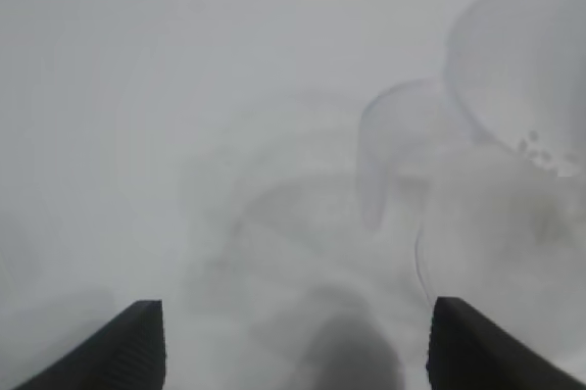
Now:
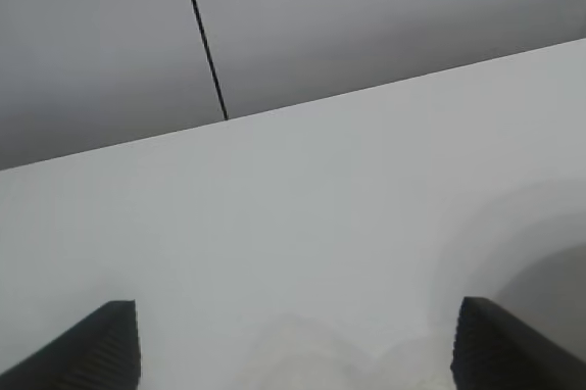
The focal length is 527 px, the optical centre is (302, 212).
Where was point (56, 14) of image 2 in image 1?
out of view
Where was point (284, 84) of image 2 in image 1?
out of view
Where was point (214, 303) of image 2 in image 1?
[202, 82]
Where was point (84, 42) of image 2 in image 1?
out of view
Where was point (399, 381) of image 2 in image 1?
[479, 183]
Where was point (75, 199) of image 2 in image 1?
out of view
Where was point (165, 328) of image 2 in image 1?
[127, 105]
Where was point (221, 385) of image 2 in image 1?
[197, 175]
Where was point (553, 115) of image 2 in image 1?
out of view
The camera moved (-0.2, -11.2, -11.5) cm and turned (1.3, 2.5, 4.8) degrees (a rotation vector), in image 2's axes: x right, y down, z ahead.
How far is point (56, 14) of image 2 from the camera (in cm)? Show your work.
Same point in image 1: out of view, so can't triangulate
Depth ≈ 44.5 cm
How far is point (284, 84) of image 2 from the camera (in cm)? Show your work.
Same point in image 1: out of view, so can't triangulate
Depth ≈ 55.0 cm
